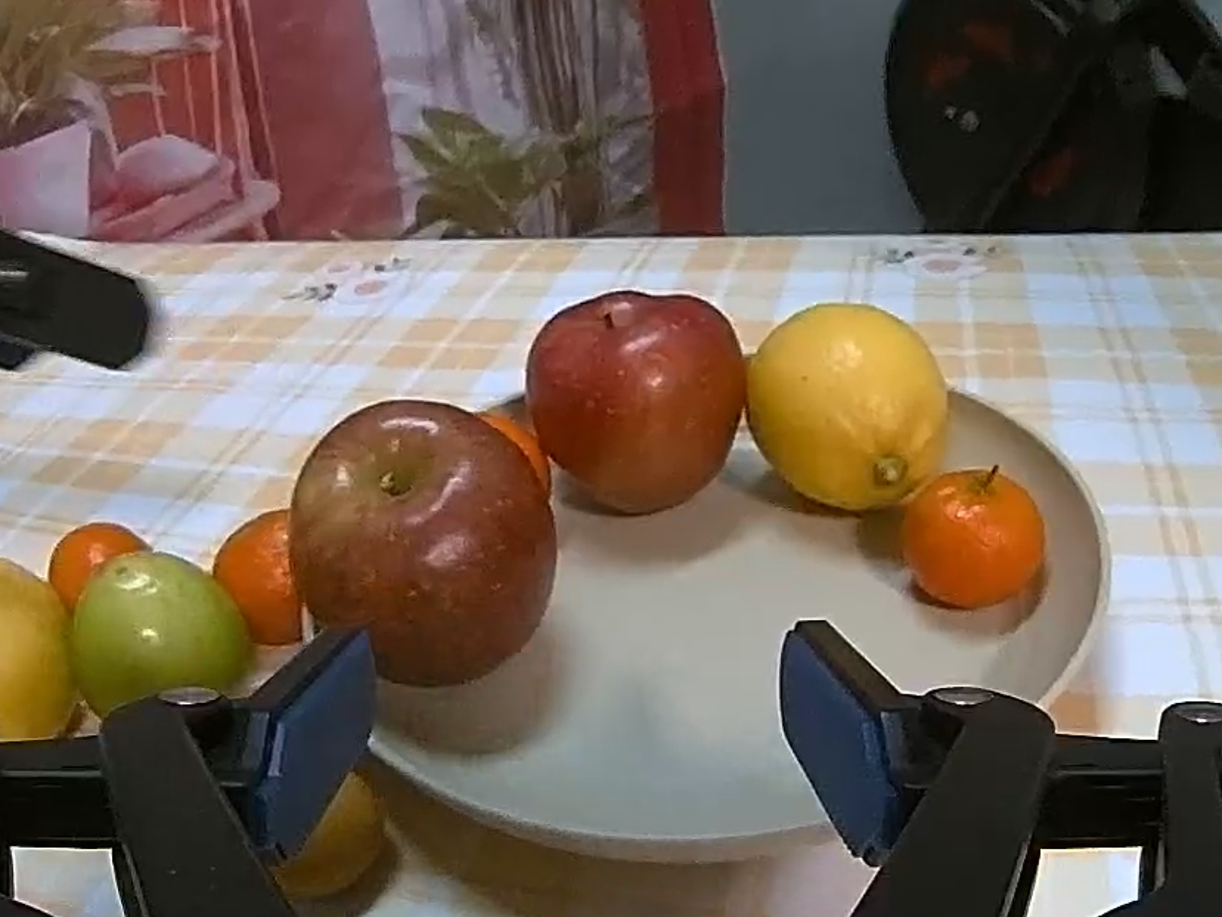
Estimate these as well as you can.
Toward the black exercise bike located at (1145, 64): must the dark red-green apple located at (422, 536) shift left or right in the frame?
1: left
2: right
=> 2
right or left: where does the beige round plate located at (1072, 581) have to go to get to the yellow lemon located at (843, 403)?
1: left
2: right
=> 1
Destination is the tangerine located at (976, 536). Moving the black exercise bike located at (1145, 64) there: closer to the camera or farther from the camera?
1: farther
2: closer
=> 2
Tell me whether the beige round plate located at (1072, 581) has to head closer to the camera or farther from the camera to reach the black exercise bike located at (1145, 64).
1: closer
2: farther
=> 2
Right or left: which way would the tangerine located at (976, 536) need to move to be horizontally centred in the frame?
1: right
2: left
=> 2
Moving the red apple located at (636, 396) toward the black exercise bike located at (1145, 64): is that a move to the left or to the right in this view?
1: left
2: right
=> 2
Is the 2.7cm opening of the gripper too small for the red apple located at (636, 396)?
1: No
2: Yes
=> 2
